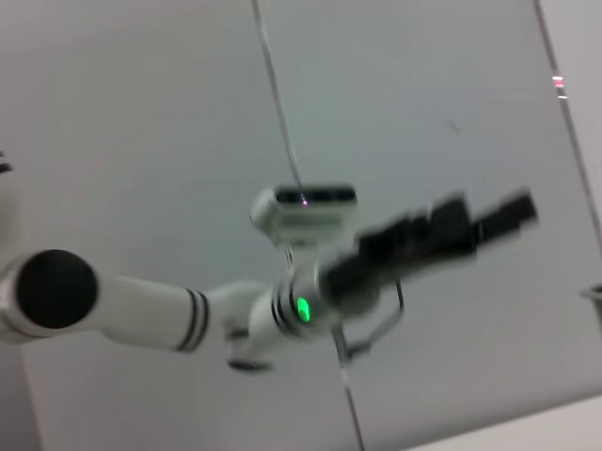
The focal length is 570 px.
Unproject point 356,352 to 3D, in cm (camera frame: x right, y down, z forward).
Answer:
(6.5, 16.5, 74.7)

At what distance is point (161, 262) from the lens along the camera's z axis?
0.73 meters

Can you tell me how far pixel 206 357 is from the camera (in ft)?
2.38

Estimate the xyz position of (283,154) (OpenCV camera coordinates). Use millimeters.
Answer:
(-32, -97, 759)

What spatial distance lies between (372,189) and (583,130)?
31.0 cm

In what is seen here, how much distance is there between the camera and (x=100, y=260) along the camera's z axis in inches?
28.26

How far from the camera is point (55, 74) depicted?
73.7 centimetres

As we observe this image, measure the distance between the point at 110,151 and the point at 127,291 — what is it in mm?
325

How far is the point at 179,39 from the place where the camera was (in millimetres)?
762

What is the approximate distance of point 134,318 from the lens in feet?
1.53

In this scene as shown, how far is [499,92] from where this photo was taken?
801 mm

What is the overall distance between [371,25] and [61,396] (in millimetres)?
627

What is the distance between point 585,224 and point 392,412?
0.37 m

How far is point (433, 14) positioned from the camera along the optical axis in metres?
0.80

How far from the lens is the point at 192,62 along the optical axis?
76.0 centimetres

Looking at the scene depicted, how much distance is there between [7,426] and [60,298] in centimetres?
36.3

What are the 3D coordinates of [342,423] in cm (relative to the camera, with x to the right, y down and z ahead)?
(4.6, 25.4, 73.8)

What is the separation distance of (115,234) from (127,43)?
25.2 cm
